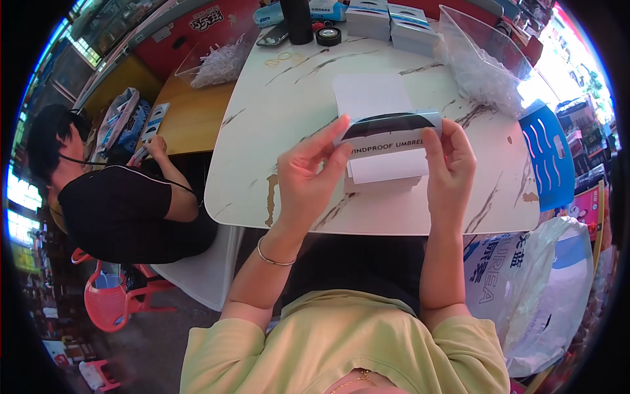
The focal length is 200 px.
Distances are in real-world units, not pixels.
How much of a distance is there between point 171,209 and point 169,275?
1.605 feet

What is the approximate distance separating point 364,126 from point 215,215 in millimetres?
308

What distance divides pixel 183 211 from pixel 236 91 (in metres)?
0.361

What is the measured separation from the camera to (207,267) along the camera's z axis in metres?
0.650

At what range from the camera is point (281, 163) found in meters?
0.199

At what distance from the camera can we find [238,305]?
0.261 metres

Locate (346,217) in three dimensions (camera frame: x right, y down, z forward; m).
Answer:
(0.046, 0.032, 0.325)

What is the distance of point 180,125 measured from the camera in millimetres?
670

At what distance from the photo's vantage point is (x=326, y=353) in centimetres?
18.4

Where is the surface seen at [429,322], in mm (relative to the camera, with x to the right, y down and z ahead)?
(178, 198, 239)

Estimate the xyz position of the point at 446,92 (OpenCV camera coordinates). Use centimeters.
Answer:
(30.9, -25.3, 36.1)

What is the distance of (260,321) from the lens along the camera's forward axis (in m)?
0.270

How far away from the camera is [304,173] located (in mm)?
200

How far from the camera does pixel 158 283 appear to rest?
803 mm

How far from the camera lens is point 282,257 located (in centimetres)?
25.0
